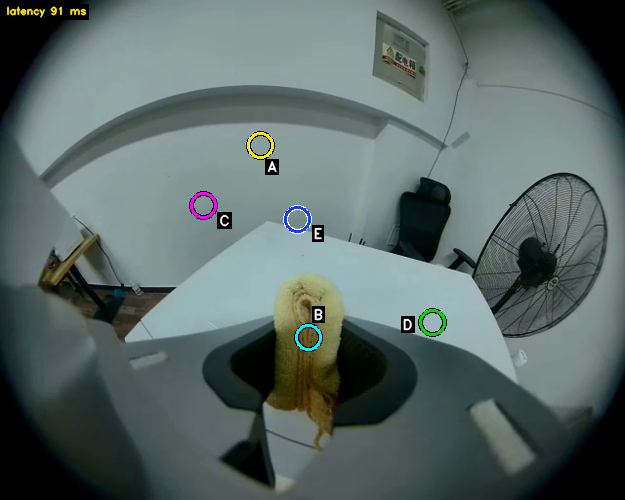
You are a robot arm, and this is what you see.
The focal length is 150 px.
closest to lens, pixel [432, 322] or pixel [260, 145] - pixel [432, 322]
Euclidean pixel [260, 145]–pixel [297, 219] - 55.2 centimetres
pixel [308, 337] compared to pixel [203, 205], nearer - pixel [308, 337]
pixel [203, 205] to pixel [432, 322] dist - 118.9 centimetres
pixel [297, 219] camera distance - 108.6 centimetres
